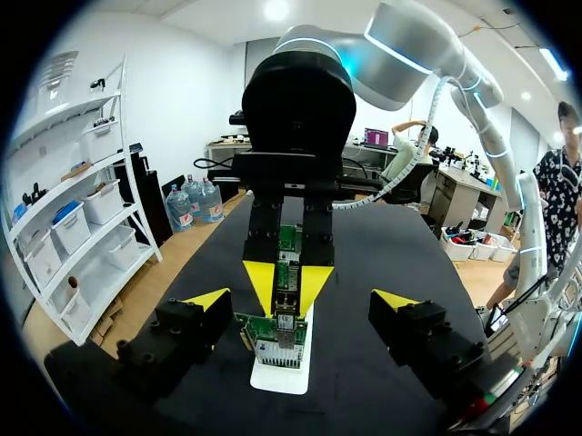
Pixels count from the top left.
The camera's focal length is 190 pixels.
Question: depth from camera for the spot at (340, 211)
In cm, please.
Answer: 64.0 centimeters.

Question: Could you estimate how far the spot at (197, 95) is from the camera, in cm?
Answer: 191.4 centimeters.

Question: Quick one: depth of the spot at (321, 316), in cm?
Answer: 30.4 centimeters.

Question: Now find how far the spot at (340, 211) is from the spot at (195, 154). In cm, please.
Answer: 243.4 centimeters.

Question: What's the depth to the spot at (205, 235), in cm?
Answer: 173.1 centimeters.

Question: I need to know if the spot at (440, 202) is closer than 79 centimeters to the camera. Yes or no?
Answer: No.

